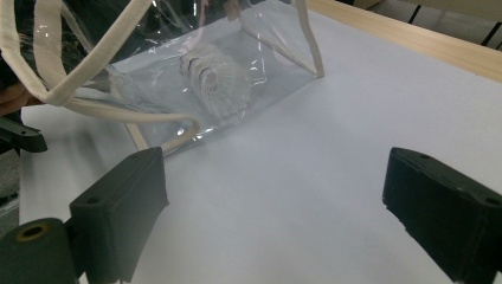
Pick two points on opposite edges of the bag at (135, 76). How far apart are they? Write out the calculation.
Actual span ≈ 30.1 cm
Opposite edges: (18, 76), (321, 76)
Span in pixels = 321 - 18 = 303 px
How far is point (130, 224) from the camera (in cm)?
7.0
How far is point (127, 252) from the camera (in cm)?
6.8
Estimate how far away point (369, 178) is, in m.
0.232
